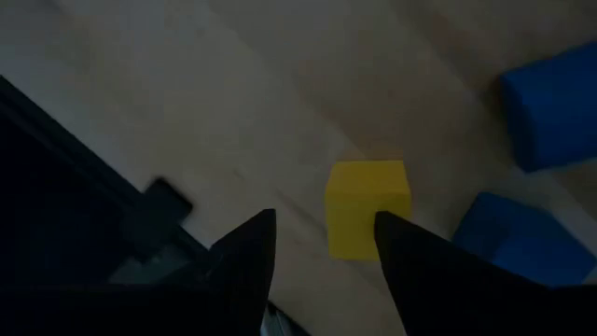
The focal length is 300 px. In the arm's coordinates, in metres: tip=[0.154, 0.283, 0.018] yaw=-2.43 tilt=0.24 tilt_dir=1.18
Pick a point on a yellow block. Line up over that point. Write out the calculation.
Yellow block: pixel (367, 189)
Where the gripper would land: (331, 219)
Error right in the picture ≈ 0.012 m
Error up in the picture ≈ 0.012 m
Picture right, in the arm's axes = (cos(yaw), sin(yaw)) = (cos(-2.43), sin(-2.43)) = (-0.757, -0.653)
Picture up, in the arm's axes = (-sin(yaw), cos(yaw)) = (0.653, -0.757)
Move = error right * picture right + error up * picture up = 0.012 * (-0.757, -0.653) + 0.012 * (0.653, -0.757) = (-0.001, -0.017) m
Goal = tip + move = (0.154, 0.283) + (-0.001, -0.017) = (0.153, 0.266) m
Length of the move = sqrt((-0.001)^2 + (-0.017)^2) = 0.017 m
Lined up before moving (within 0.02 m)? 0.017 < 0.02, so yes
